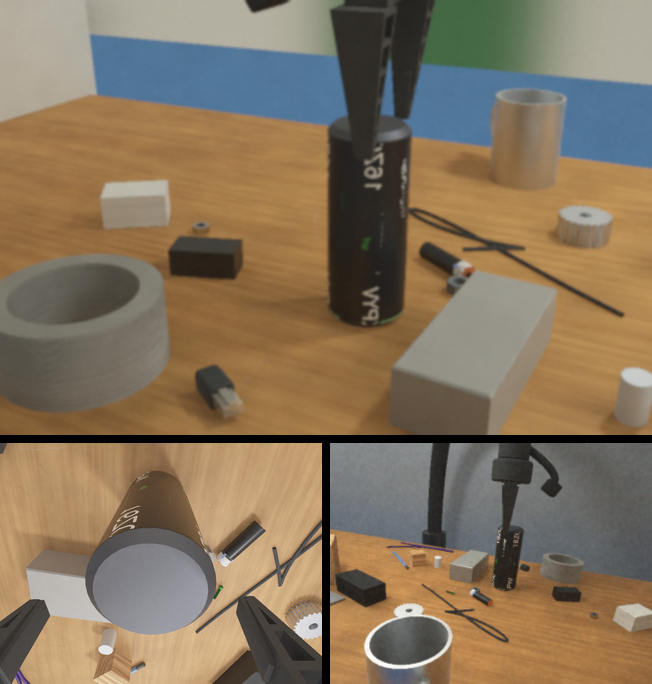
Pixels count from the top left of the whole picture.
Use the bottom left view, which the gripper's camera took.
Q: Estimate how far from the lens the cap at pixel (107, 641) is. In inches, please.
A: ~10.6 in
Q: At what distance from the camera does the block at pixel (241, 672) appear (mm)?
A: ~301 mm
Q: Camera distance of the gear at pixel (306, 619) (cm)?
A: ~24.9 cm
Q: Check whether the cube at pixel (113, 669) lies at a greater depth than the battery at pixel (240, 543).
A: Yep
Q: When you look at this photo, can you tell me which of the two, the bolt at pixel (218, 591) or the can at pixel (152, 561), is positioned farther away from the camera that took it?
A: The bolt
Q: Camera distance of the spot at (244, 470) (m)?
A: ~0.190 m
